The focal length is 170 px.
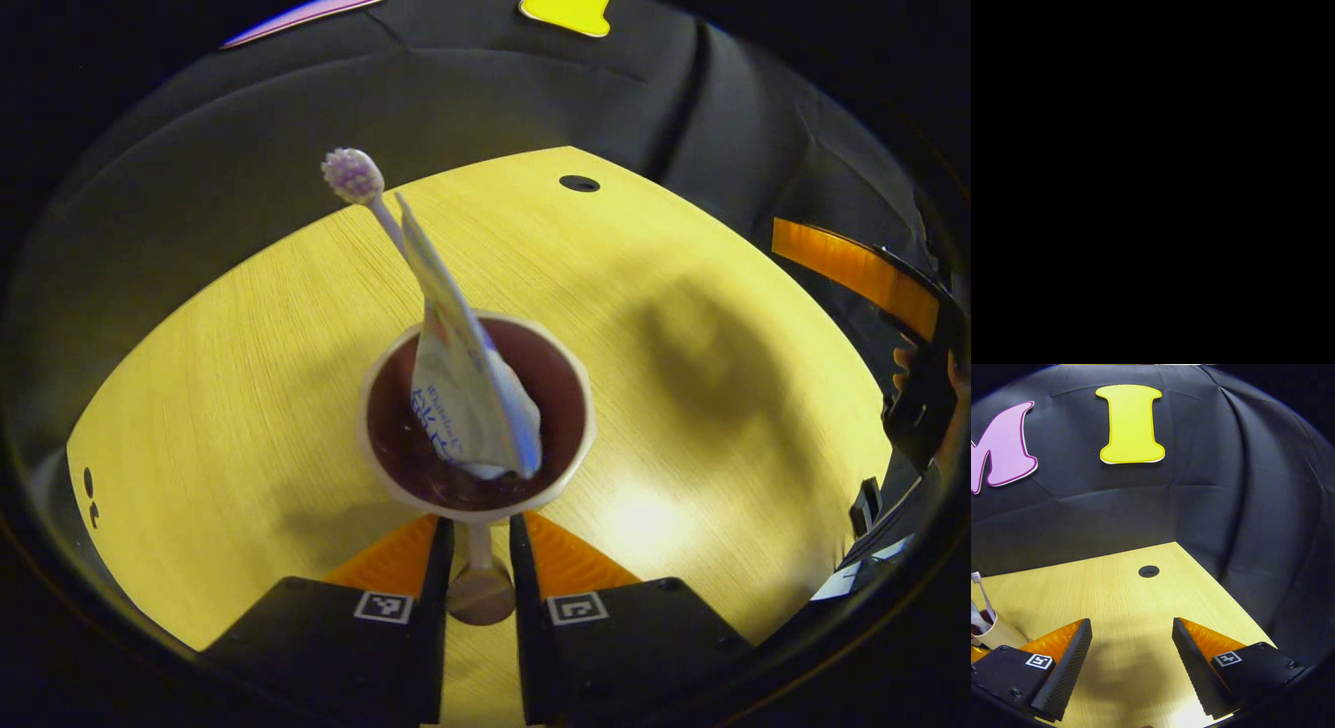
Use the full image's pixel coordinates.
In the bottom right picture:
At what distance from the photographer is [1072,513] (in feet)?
1.244

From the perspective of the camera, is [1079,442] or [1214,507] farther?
[1214,507]

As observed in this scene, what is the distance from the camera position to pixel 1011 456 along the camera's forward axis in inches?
8.58

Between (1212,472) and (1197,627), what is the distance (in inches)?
19.01

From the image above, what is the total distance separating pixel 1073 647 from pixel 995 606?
40.6 centimetres

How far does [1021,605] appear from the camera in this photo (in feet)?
0.890

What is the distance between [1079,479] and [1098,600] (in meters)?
0.327

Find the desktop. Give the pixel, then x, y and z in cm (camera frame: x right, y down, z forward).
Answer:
[1114,591], at (-8.3, 11.4, 33.5)

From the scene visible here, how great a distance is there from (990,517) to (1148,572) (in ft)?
1.575

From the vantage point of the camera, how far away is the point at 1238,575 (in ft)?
1.659

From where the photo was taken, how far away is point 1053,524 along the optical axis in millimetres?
373

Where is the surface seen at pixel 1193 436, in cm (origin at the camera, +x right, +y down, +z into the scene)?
(14.0, -36.0, 36.0)

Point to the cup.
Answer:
(1000, 634)

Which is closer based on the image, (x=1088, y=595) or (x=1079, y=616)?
(x=1079, y=616)

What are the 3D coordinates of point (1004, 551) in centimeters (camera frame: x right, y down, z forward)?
(-45.8, 1.7, 34.7)

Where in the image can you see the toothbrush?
(981, 594)

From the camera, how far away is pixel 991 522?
27.7cm

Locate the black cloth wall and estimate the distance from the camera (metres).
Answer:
(1129, 515), 0.442 metres

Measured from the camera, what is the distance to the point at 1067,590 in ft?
1.108

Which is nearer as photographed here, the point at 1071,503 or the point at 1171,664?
the point at 1171,664

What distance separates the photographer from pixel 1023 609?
10.27 inches
